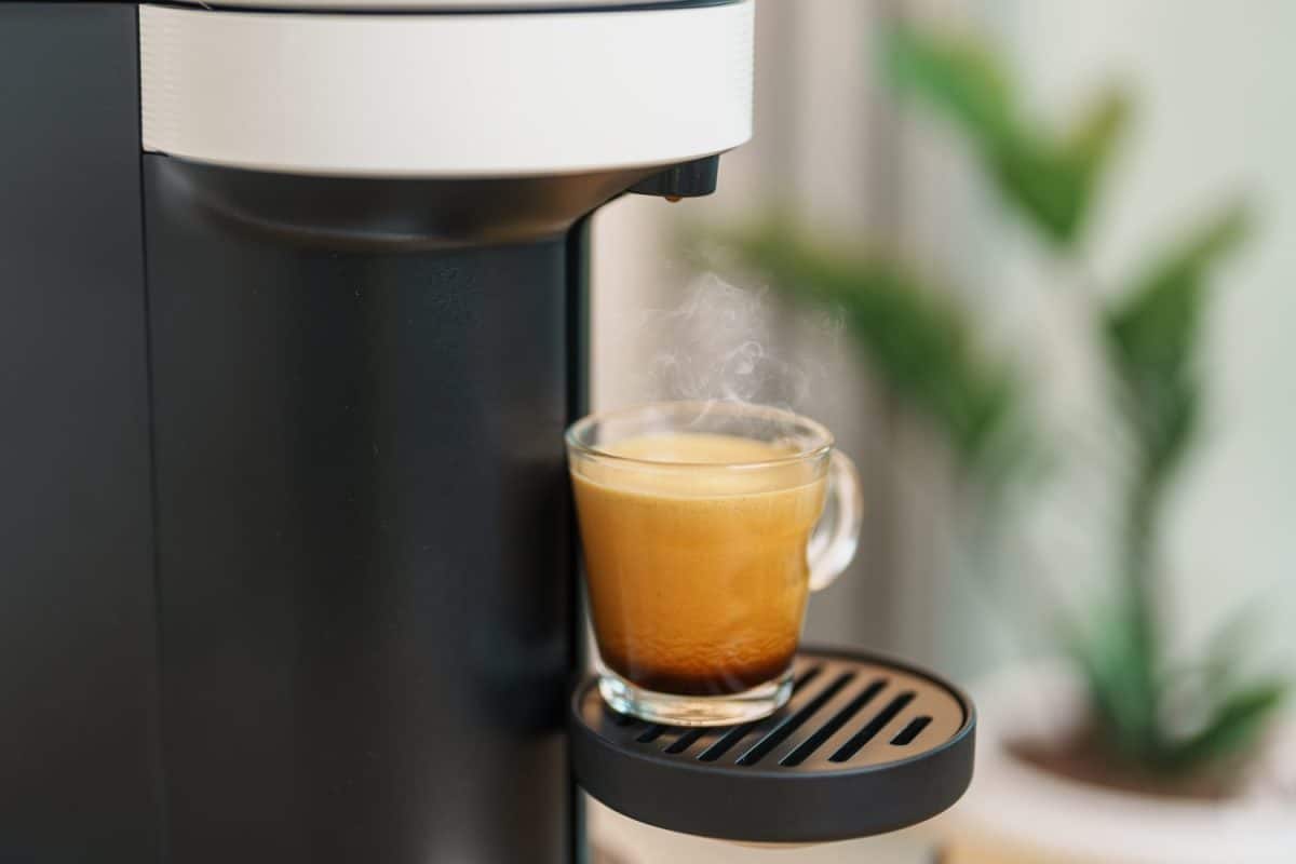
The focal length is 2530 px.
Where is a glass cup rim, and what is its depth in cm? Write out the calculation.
Position in the image: (702, 407)
Edges: (565, 433), (829, 433)
Apparent size = 829 − 565 = 264 px
True size ≈ 6.5 cm
Distance = focal length × true size ÷ apparent size = 2530 × 6.5 ÷ 264 = 62.3 cm
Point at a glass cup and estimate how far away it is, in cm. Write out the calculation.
Position in the image: (706, 552)
Edges: (680, 723), (727, 404)
Apparent size = √((727 − 680)² + (723 − 404)²) = 322 px
True size ≈ 7.7 cm
Distance = focal length × true size ÷ apparent size = 2530 × 7.7 ÷ 322 = 60.5 cm
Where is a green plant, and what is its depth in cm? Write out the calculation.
Position in the image: (998, 394)
Edges: (900, 26), (1216, 761)
Apparent size = √((1216 − 900)² + (761 − 26)²) = 800 px
True size ≈ 44.5 cm
Distance = focal length × true size ÷ apparent size = 2530 × 44.5 ÷ 800 = 140.7 cm
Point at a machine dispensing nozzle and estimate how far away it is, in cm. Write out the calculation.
Position in the image: (682, 180)
Edges: (630, 190), (719, 170)
Apparent size = √((719 − 630)² + (190 − 170)²) = 91 px
True size ≈ 2.1 cm
Distance = focal length × true size ÷ apparent size = 2530 × 2.1 ÷ 91 = 58.4 cm
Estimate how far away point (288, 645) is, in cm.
59.1
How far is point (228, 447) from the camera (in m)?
0.589
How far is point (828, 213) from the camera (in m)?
1.590
